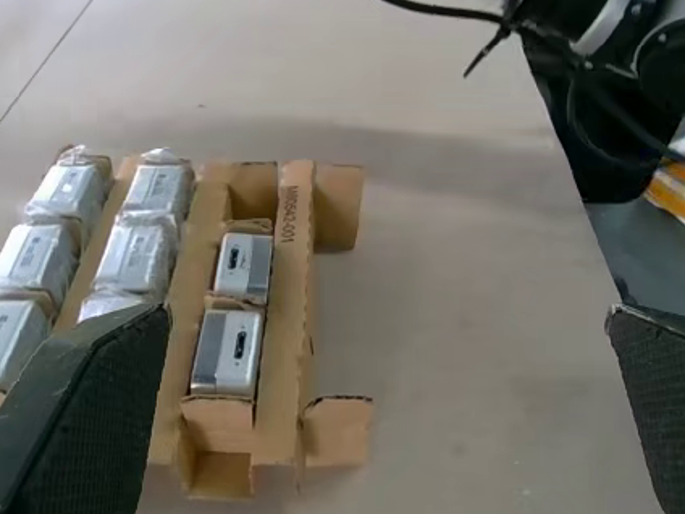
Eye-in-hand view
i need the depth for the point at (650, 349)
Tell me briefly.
It's roughly 3.5 in from the lens.
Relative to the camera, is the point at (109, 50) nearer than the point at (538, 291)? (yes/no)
no
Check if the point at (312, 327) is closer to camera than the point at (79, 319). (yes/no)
no
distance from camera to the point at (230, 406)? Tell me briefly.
About 8.8 in from the camera.
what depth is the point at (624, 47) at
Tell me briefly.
Depth: 13.4 in.
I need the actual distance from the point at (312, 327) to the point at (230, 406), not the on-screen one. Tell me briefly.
My estimate is 2.8 in.
